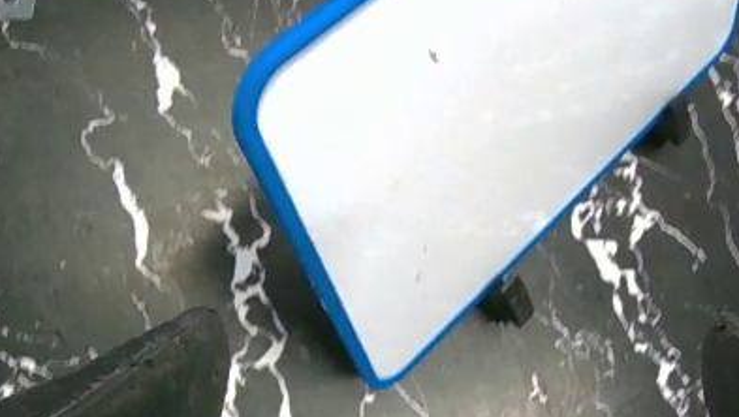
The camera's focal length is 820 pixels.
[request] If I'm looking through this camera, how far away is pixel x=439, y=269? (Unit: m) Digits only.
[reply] 0.351
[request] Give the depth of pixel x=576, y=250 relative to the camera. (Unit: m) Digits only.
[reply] 0.445
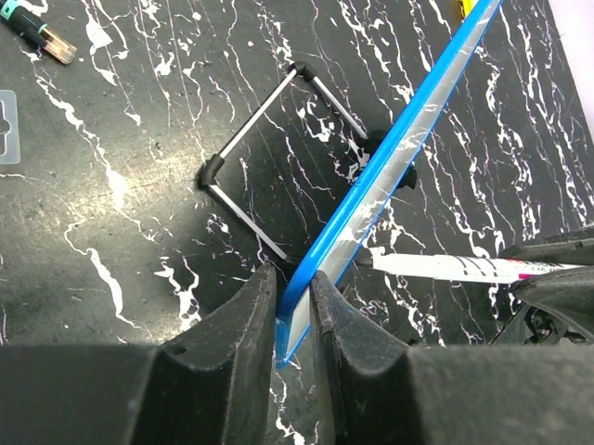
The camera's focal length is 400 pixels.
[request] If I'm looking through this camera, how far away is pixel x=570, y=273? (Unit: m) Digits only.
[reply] 0.161
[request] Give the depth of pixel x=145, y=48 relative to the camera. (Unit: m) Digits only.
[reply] 0.299
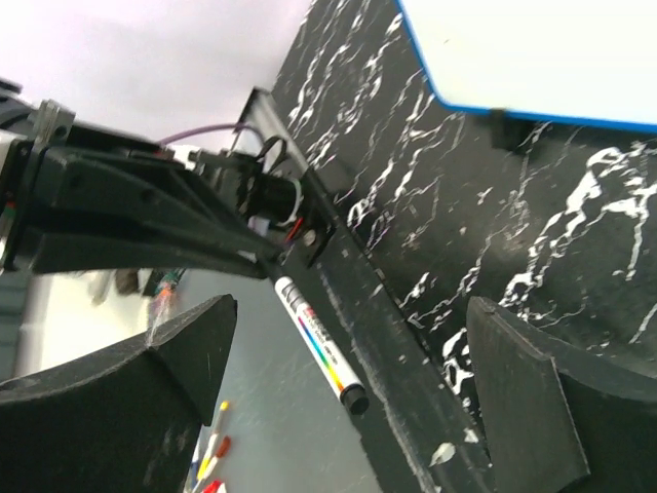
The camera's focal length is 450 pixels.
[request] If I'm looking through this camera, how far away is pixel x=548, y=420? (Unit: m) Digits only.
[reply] 0.077
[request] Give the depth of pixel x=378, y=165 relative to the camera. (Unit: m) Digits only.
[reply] 0.490
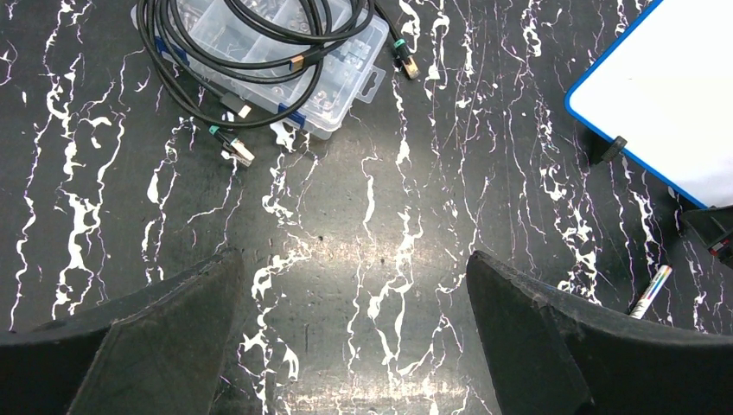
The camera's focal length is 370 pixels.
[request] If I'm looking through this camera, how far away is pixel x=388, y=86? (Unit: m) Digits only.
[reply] 0.408
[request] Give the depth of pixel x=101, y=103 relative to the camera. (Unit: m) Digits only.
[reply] 0.331
